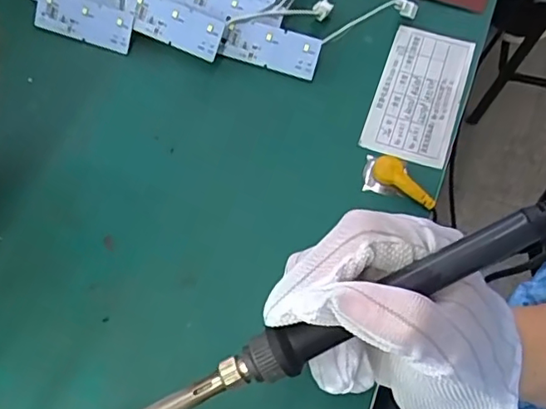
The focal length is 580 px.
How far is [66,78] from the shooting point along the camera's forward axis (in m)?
0.363

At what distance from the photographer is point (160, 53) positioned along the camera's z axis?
0.367m

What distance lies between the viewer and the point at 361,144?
0.343 m

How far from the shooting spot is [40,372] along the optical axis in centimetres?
28.0

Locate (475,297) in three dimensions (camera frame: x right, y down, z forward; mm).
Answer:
(78, 36, 220)

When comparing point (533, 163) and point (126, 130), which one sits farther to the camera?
point (533, 163)

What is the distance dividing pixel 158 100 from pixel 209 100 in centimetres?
3.2

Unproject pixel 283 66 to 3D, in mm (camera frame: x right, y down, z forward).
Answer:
(7, -85, 362)

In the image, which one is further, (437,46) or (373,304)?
(437,46)

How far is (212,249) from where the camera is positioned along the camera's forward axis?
0.305m

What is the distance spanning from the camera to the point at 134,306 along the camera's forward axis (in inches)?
11.58

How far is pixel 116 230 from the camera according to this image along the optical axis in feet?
1.027

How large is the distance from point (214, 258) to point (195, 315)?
3.2 centimetres

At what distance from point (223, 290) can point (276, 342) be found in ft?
0.270

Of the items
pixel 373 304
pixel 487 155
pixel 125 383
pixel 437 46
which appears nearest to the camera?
pixel 373 304

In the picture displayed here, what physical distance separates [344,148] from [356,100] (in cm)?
4.2

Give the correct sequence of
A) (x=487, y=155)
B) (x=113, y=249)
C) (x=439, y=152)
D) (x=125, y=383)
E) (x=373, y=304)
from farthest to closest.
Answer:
(x=487, y=155)
(x=439, y=152)
(x=113, y=249)
(x=125, y=383)
(x=373, y=304)

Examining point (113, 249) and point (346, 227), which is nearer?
point (346, 227)

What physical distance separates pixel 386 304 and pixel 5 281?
204 millimetres

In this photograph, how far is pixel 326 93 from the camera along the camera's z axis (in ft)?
1.190

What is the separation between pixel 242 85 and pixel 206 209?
0.088 m

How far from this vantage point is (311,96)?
0.360 metres

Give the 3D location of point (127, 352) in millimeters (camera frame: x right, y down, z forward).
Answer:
(-73, 74, 285)
